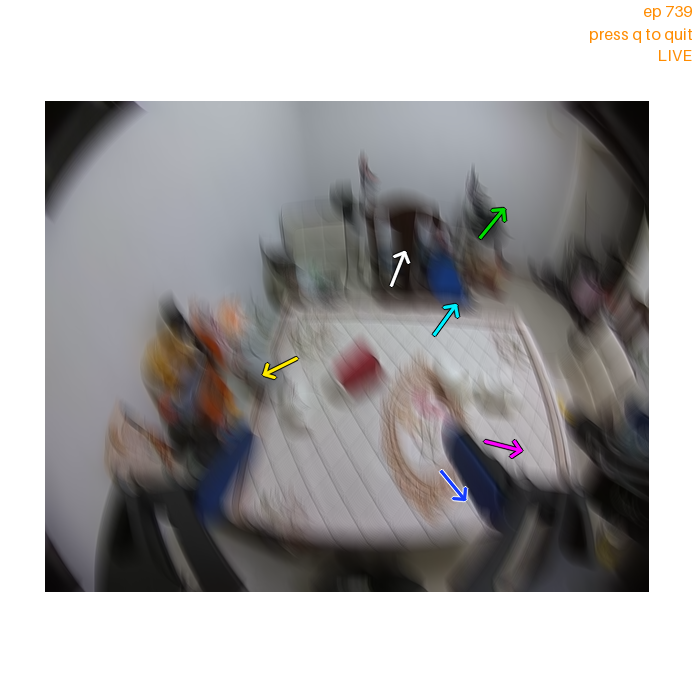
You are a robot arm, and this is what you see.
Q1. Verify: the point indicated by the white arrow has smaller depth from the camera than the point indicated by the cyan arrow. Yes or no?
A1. Yes

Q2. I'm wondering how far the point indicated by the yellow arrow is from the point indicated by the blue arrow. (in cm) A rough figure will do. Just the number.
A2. 54

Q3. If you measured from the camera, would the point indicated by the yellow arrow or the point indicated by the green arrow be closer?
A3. point indicated by the yellow arrow

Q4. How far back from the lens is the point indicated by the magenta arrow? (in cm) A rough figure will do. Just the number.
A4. 43

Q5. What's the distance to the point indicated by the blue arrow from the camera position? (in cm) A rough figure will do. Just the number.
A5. 38

